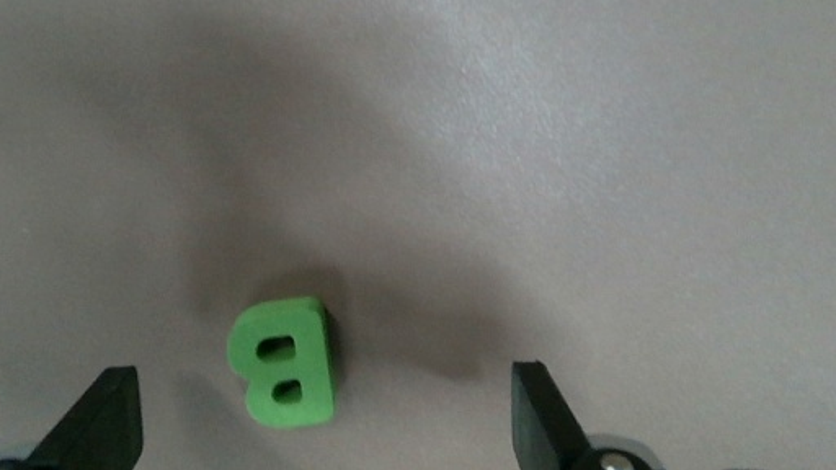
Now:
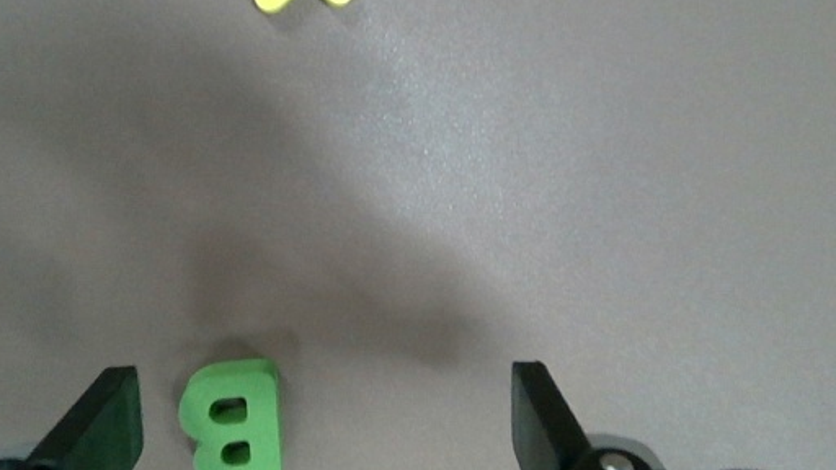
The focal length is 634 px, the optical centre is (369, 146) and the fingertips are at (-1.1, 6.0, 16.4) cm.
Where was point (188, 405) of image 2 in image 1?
[236, 344]
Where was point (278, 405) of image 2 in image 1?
[326, 345]
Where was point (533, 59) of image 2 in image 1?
out of view
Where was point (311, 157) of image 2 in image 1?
[340, 84]
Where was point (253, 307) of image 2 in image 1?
[295, 245]
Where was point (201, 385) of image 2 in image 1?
[248, 325]
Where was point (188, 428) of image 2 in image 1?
[237, 367]
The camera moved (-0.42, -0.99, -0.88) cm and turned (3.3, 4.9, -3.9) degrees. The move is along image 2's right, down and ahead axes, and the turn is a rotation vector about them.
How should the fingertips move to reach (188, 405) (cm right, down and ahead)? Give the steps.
Same point in image 1: (236, 344)
Lens distortion: small
Without the rotation = (236, 344) rotated by (-3.3, -4.9, 3.9) degrees = (160, 378)
Parallax in x = 160 − 188 = -28 px
Pixels from centre = 160 − 369 = -209 px
Depth = (focal length × move right − pixels from centre × move ahead) ÷ parallax = (634 × (-0.42) − (-209) × (-0.88)) ÷ (-28) = (-266.28 − 183.92) ÷ (-28) = -450.2 ÷ (-28) = 16.1 cm
Right of the camera = (x − centre x) × depth ÷ focal length = (188 − 369) × 16.1 ÷ 634 = -4.6 cm
Down from the camera = (y − centre y) × depth ÷ focal length = (405 − 146) × 16.1 ÷ 634 = 6.6 cm
Offset = (right, down, depth) − fingertips = (-4.6, 6.6, 16.1) − (-1.1, 6.0, 16.4) = (-3.5, 0.6, -0.3) cm
Between the fingers? maybe
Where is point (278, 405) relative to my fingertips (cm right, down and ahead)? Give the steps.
Same point in image 1: (326, 345)
Lens distortion: small
Without the rotation = (326, 345) rotated by (-3.3, -4.9, 3.9) degrees = (254, 383)
Parallax in x = 254 − 278 = -24 px
Pixels from centre = 254 − 369 = -115 px
Depth = (focal length × move right − pixels from centre × move ahead) ÷ parallax = (634 × (-0.42) − (-115) × (-0.88)) ÷ (-24) = (-266.28 − 101.2) ÷ (-24) = -367.48 ÷ (-24) = 15.3 cm
Right of the camera = (x − centre x) × depth ÷ focal length = (278 − 369) × 15.3 ÷ 634 = -2.2 cm
Down from the camera = (y − centre y) × depth ÷ focal length = (405 − 146) × 15.3 ÷ 634 = 6.3 cm
Offset = (right, down, depth) − fingertips = (-2.2, 6.3, 15.3) − (-1.1, 6.0, 16.4) = (-1.1, 0.3, -1.1) cm
Between the fingers? yes
